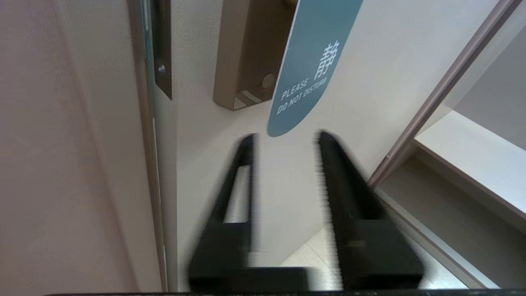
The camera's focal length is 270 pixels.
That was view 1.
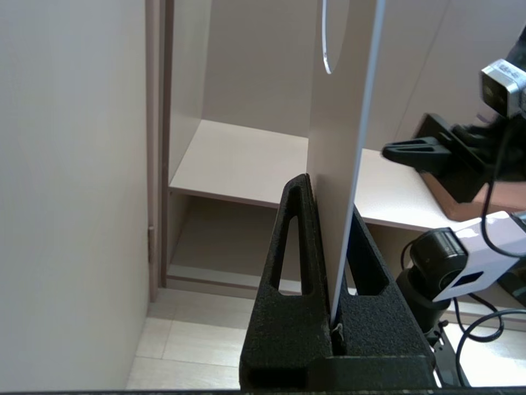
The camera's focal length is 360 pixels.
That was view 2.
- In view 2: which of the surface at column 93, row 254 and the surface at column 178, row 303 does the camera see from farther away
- Looks like the surface at column 178, row 303.
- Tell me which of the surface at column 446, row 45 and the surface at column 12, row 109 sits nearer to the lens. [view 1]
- The nearer one is the surface at column 12, row 109.
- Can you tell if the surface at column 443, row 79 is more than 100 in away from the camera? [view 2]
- Nope
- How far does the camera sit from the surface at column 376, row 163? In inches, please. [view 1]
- Its depth is about 41.1 in.
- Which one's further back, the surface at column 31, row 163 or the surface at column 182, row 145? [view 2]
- The surface at column 182, row 145 is further away.
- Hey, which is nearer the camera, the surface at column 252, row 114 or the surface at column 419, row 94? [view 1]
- The surface at column 252, row 114 is closest.
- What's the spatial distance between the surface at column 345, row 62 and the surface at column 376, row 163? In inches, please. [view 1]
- Straight line: 30.5 in.
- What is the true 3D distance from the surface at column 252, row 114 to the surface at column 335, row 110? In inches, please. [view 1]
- They're about 8.4 in apart.
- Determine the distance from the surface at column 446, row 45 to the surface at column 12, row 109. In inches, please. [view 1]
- That's roughly 31.7 in.
